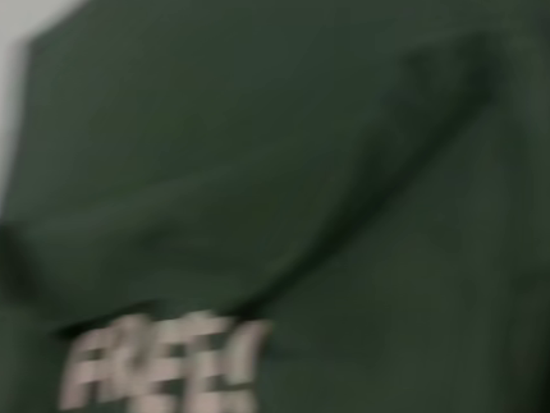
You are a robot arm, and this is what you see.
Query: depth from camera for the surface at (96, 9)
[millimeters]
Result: ~641 mm.
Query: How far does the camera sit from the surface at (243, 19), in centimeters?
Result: ~48.0 cm.
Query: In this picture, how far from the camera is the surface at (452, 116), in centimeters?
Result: ~33.1 cm.
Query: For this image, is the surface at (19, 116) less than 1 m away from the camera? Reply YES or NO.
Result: YES.
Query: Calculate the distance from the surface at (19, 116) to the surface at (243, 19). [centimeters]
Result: ~28.9 cm.
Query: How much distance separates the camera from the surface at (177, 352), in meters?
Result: ~0.416 m.
